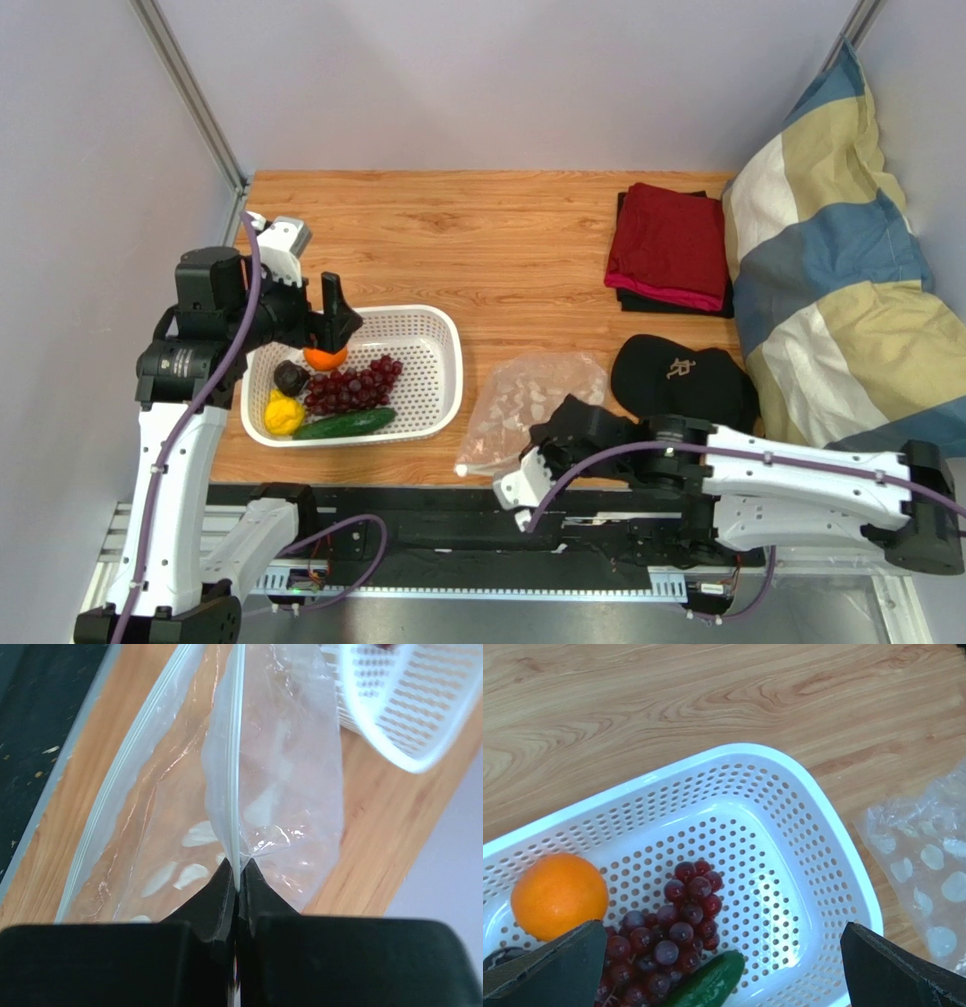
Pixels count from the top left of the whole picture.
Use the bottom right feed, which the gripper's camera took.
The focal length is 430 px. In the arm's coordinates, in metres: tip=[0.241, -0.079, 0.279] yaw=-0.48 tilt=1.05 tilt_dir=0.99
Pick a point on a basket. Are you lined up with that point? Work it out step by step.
Basket: pixel (811, 835)
Where the gripper would land if lowered straight down: (681, 943)
Gap right in the image ≈ 0.119 m
Gap up in the image ≈ 0.101 m
Image right, in the arm's axes = (cos(yaw), sin(yaw)) = (cos(-0.48), sin(-0.48)) = (0.887, -0.462)
Image up, in the arm's axes = (-sin(yaw), cos(yaw)) = (0.462, 0.887)
Move = gap right * image right + gap up * image up = 0.119 * (0.887, -0.462) + 0.101 * (0.462, 0.887) = (0.152, 0.035) m
Goal = tip + move = (0.241, -0.079) + (0.152, 0.035) = (0.393, -0.044) m
Distance to move = sqrt(0.152^2 + 0.035^2) = 0.156 m
Lined up (within 0.02 m)? 0.156 >= 0.02, so no
